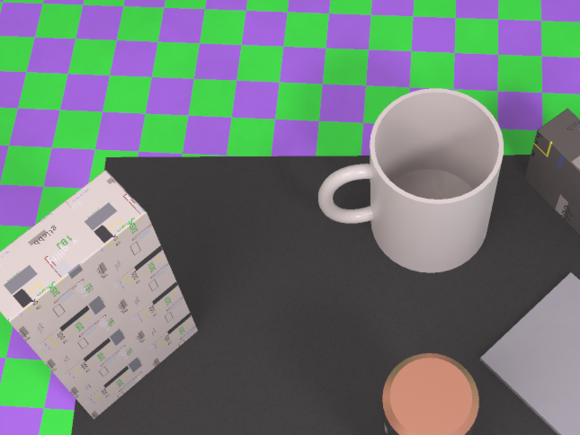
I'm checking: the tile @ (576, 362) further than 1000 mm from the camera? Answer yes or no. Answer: No.
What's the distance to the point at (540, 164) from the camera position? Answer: I'd estimate 751 mm.
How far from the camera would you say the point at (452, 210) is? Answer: Maybe 674 mm.
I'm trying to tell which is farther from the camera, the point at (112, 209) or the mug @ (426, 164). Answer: That's the mug @ (426, 164).
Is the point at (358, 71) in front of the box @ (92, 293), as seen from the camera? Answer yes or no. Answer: No.
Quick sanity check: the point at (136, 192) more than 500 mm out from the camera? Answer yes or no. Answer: Yes.
